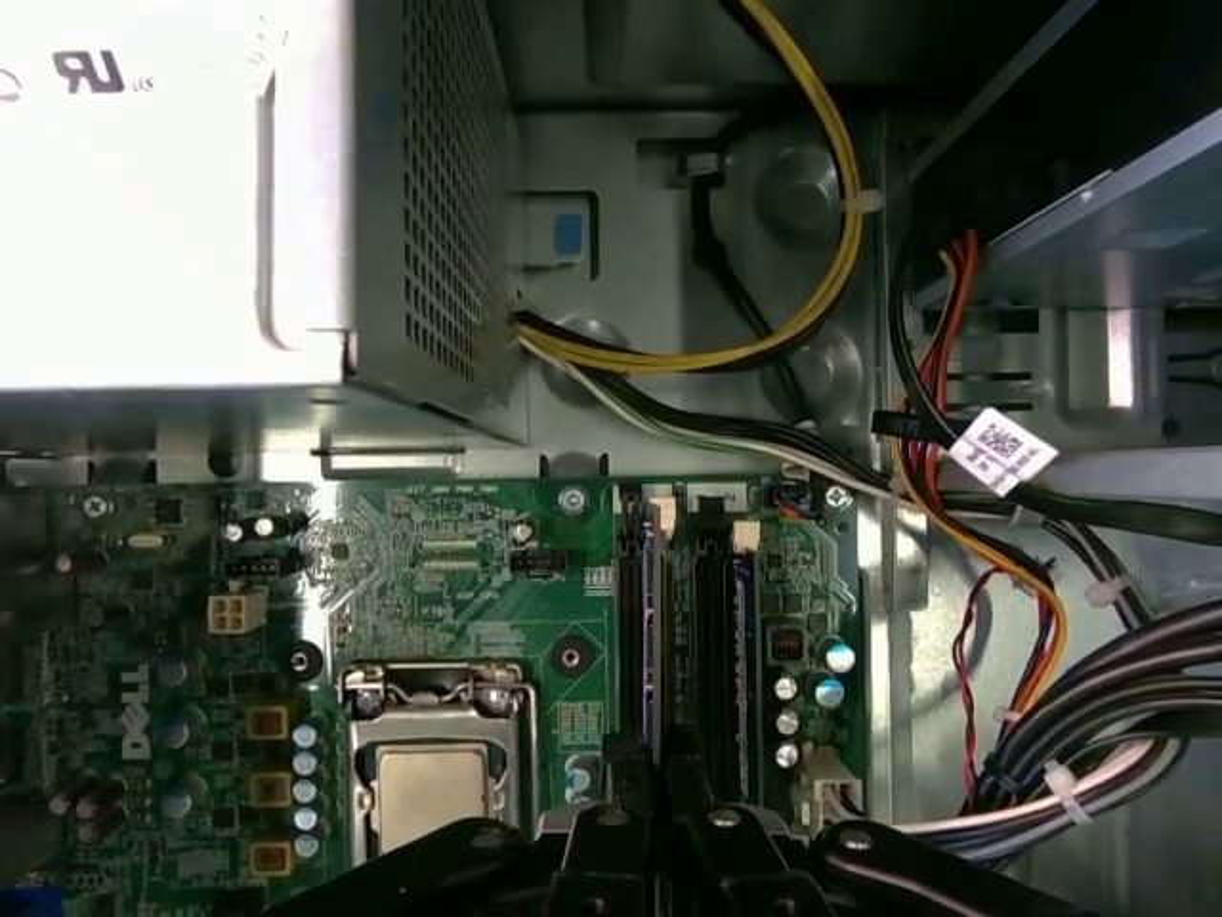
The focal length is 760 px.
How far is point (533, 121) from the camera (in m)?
0.222
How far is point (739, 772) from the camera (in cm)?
19.7
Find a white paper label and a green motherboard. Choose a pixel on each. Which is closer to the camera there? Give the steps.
White paper label: at (995, 449), depth ~ 13.0 cm
Green motherboard: at (264, 682), depth ~ 20.7 cm
Comparison: 13.0 < 20.7
Closer to the camera: white paper label
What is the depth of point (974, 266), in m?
0.170
